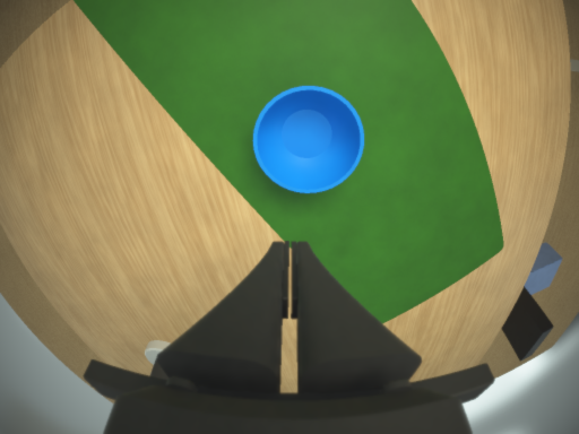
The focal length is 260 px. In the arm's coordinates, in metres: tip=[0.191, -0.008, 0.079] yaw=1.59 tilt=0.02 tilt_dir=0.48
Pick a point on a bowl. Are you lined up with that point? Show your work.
Bowl: pixel (308, 139)
Where the gripper would land: (289, 148)
Error right in the image ~ 0.016 m
Error up in the image ~ 0.008 m
Image right, in the arm's axes = (cos(yaw), sin(yaw)) = (cos(1.59), sin(1.59)) = (-0.019, 1.000)
Image up, in the arm's axes = (-sin(yaw), cos(yaw)) = (-1.000, -0.019)
Move = error right * image right + error up * image up = 0.016 * (-0.019, 1.000) + 0.008 * (-1.000, -0.019) = (-0.008, 0.016) m
Goal = tip + move = (0.191, -0.008) + (-0.008, 0.016) = (0.183, 0.008) m
Distance to move = sqrt((-0.008)**2 + 0.016**2) = 0.018 m
Lined up (within 0.02 m)? 0.018 < 0.02, so yes
